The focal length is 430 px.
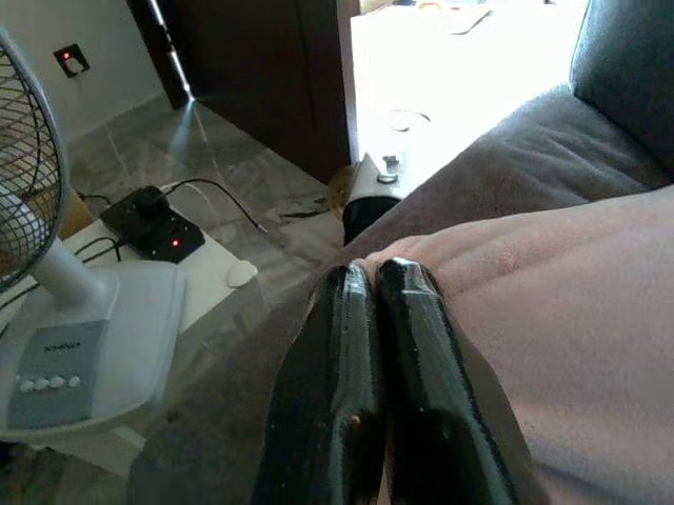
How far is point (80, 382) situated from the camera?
504mm

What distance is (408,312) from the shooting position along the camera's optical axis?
2.77 inches

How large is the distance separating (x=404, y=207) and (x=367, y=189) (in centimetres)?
53.5

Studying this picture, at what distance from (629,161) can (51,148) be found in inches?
20.75

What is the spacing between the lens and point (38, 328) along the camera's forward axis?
549 mm

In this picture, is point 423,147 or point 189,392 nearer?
point 189,392

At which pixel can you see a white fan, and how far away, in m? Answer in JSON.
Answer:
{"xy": [63, 315], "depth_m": 0.557}

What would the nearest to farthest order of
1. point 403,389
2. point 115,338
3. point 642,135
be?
1. point 403,389
2. point 642,135
3. point 115,338

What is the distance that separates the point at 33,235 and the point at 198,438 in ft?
0.770

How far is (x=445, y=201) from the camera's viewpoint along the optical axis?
0.406 meters

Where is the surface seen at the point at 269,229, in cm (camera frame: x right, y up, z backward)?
(-20.4, 6.1, -121.0)

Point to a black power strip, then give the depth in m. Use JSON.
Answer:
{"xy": [159, 222], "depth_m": 0.726}

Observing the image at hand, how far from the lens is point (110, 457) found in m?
0.624

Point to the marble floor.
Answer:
(200, 159)

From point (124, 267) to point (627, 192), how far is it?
2.124 ft

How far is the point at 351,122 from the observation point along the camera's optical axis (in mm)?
1058

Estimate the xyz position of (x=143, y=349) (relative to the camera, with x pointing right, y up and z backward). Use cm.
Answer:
(-25.3, -12.6, -54.5)

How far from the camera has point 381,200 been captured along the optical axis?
0.923 m

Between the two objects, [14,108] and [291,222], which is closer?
[14,108]

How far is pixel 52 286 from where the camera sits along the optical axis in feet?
1.787
